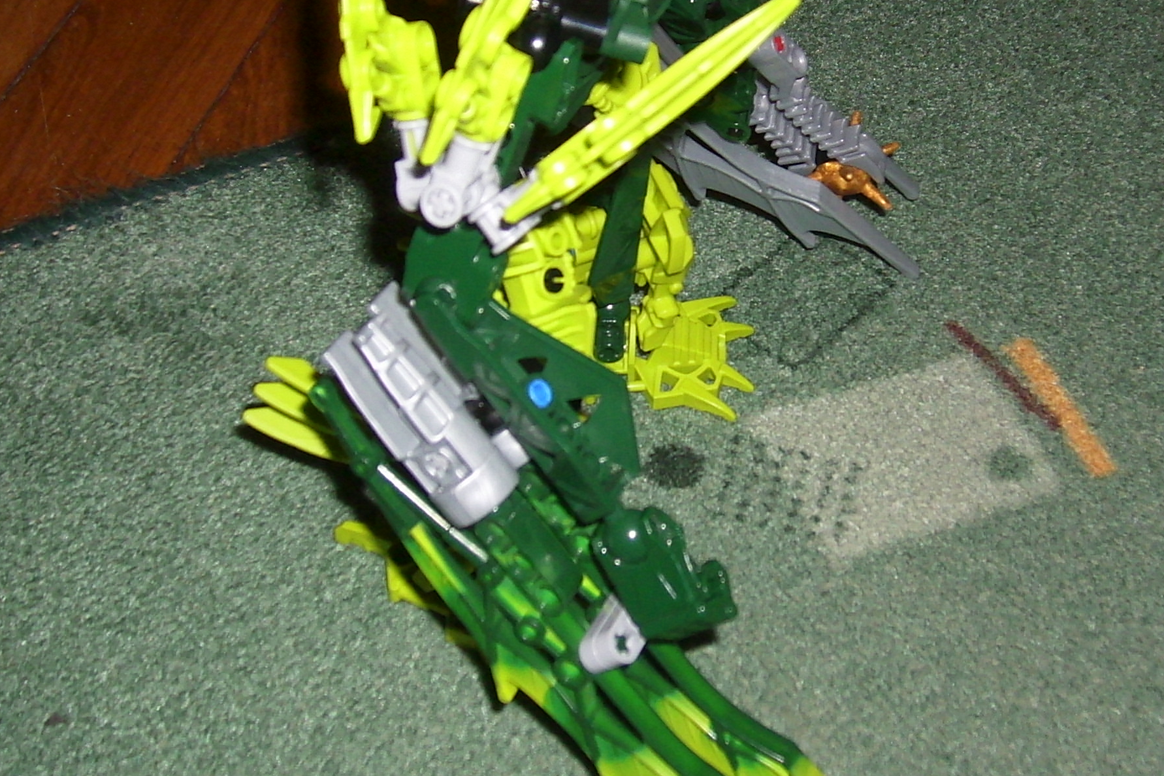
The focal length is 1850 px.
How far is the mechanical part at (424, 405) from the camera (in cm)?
34.5
